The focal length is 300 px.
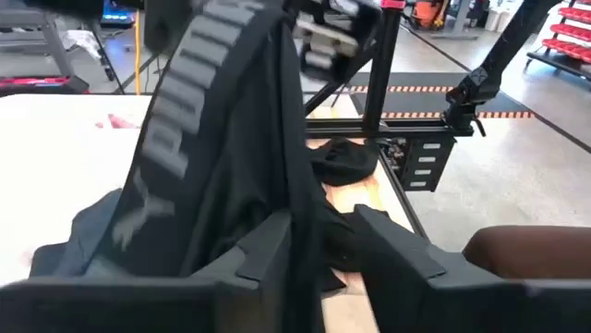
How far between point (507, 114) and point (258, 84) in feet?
9.183

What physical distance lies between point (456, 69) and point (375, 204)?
120.71 inches

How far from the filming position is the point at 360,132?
75.9cm

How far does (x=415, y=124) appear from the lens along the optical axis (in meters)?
0.785

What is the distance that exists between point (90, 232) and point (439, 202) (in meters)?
1.543

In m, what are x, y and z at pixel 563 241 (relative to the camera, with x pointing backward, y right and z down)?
(-0.658, 0.591, 0.160)

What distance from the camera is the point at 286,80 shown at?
12.1 cm

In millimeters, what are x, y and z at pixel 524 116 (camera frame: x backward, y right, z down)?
(-2331, 1790, -422)

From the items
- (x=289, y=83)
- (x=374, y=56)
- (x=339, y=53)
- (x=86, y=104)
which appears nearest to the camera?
(x=289, y=83)

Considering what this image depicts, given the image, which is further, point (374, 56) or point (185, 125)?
point (374, 56)

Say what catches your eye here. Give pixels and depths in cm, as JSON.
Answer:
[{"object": "white-lettered waistband", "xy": [185, 120], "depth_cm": 12.4}]

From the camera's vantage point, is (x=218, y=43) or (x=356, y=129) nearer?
(x=218, y=43)

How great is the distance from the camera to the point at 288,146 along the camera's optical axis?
117 mm

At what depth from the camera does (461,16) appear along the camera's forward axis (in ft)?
12.414

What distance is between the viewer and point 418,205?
153.8cm

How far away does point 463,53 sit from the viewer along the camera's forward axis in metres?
3.451

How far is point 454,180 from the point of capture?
1700 mm

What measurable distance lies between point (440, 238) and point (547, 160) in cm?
110.2
